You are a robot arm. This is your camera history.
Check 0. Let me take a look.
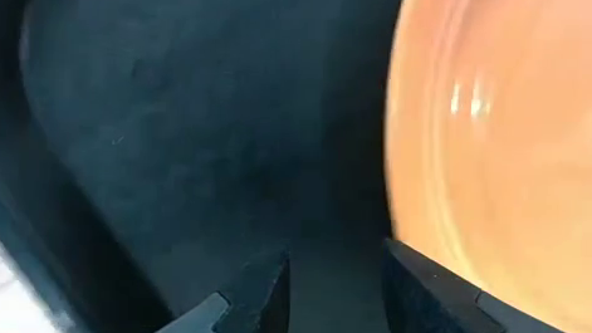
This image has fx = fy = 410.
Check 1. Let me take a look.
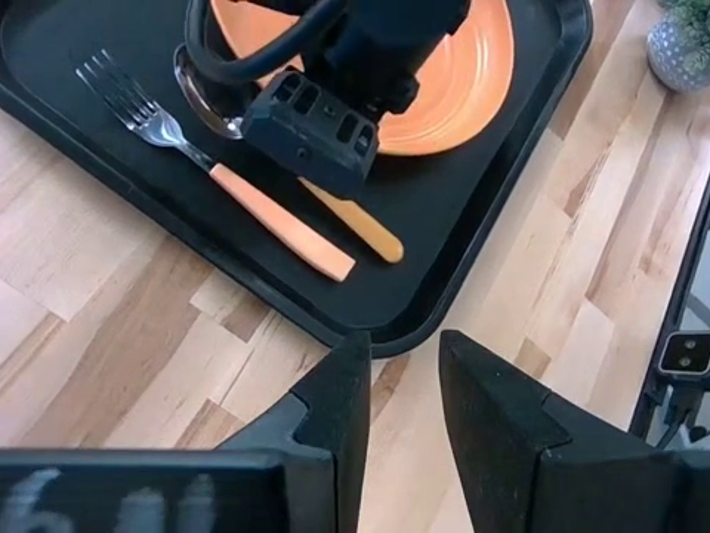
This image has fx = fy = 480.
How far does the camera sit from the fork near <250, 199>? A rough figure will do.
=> 312 millimeters
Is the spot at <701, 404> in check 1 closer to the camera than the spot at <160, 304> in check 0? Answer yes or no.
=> no
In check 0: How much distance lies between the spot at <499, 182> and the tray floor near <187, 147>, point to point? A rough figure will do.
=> 104 millimeters
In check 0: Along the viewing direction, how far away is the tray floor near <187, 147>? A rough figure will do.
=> 135 millimeters
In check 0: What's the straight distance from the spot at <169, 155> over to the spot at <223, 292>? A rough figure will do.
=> 73 millimeters
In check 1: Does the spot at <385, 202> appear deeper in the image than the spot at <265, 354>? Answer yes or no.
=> yes
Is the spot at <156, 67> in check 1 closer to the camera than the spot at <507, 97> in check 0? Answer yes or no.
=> no
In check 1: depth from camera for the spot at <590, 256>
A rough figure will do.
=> 435 millimeters
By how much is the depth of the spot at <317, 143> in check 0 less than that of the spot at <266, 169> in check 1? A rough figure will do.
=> 195 millimeters
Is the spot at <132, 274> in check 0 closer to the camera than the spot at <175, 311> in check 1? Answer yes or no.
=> yes
